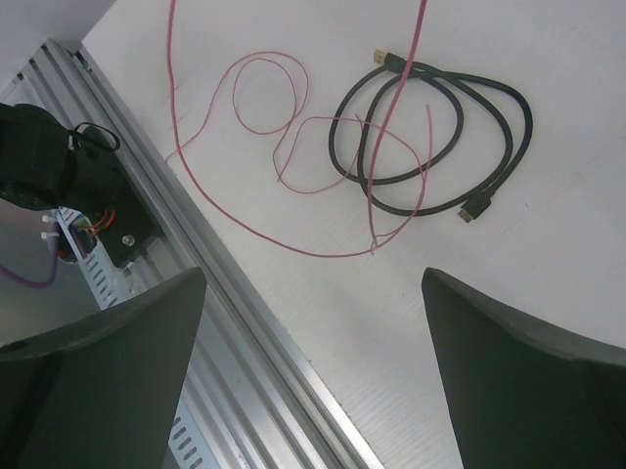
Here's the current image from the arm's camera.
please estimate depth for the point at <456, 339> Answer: 11.6 cm
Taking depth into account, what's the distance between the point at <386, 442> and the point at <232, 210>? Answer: 26.1 cm
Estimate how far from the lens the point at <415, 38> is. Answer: 36.2 cm
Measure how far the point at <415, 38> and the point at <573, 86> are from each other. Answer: 14.4 cm
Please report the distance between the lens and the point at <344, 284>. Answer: 34.4 cm
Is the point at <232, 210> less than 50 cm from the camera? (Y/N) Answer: Y
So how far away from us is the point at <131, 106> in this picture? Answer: 49.1 cm
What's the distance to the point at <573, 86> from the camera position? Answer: 31.0 cm
